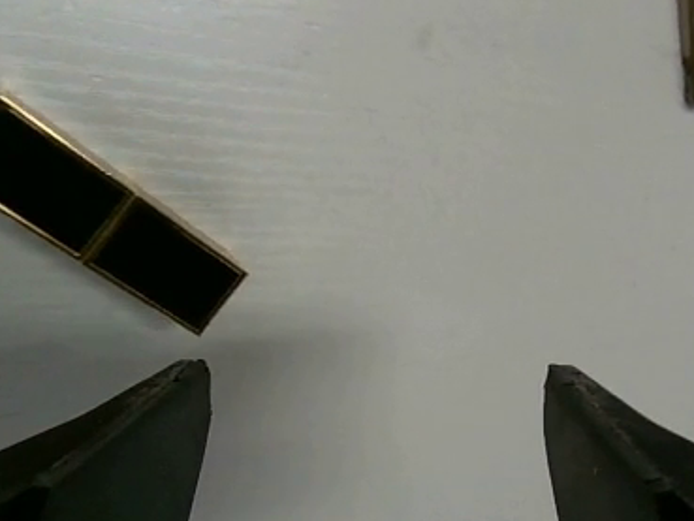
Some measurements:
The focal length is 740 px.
Q: Which is further into the scene, the spot at pixel (365,459) or the spot at pixel (179,467)?
A: the spot at pixel (365,459)
Q: Let me know the depth of the spot at pixel (576,424). Measure in cm.
A: approx. 11.7 centimeters
Q: camera to the spot at pixel (352,221) distance pls
Measure in cm.
A: approx. 23.8 centimeters
Q: Need depth of the spot at pixel (444,81) from the camera. Measure in cm.
A: approx. 23.8 centimeters
Q: How far is the spot at pixel (614,328) to the spot at pixel (352,221) (cm)?
A: approx. 13.1 centimeters
